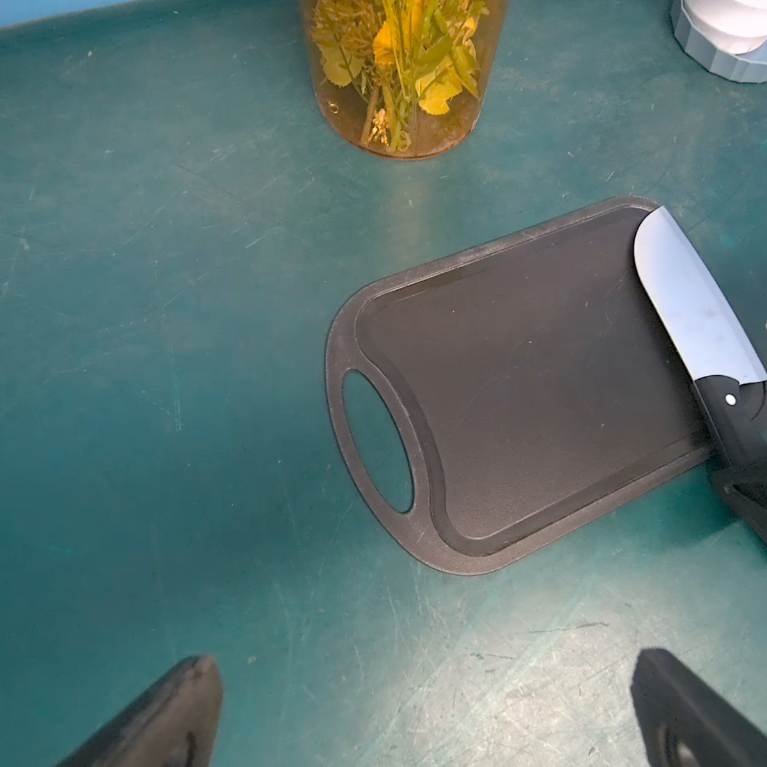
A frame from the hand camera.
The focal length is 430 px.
Q: In this wrist-cam shot, is the knife at x=711, y=339 on the left or the right side of the fingers?
Options: left | right
A: right
Q: Tell me whether the jaws would still fall short of the knife at x=711, y=339 once pushed 40 cm along their axis.
Options: No | Yes
A: No
